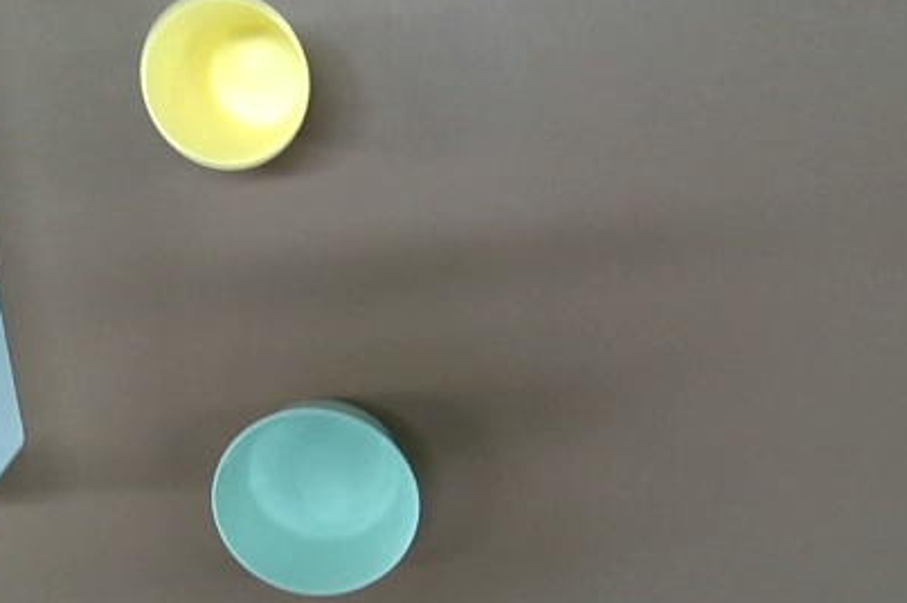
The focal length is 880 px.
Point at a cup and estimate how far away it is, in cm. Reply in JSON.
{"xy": [223, 79], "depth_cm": 47.1}
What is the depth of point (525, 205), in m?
0.493
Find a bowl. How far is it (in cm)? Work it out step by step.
Pixel: (316, 498)
Edges: (227, 545), (404, 457)
Size in the image = √((404 - 227)² + (545 - 457)²) = 198 px
Real size ≈ 12.0 cm
Depth = focal length · real size / size in the image = 880 · 12.0 / 198 = 53.3 cm
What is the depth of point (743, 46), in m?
0.462
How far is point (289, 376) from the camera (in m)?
0.530
